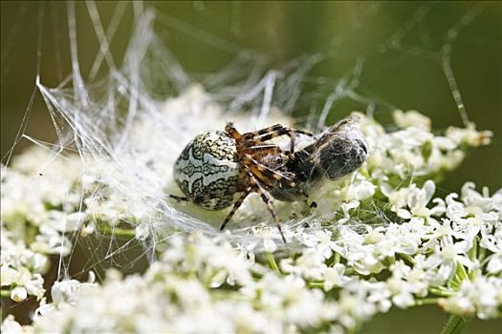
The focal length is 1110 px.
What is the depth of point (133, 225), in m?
0.113
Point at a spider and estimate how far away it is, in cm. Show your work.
Pixel: (234, 168)
Edge pixels: (175, 179), (312, 135)
Size in pixels = √((312 − 175)² + (179 − 135)²) = 144 px
Physical size ≈ 1.5 cm
Distance from the camera = focal length × physical size / size in pixels = 1110 × 1.5 / 144 = 11.6 cm
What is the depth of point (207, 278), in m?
0.095
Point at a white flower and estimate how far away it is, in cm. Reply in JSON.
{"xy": [448, 257], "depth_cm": 10.2}
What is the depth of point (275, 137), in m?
0.120
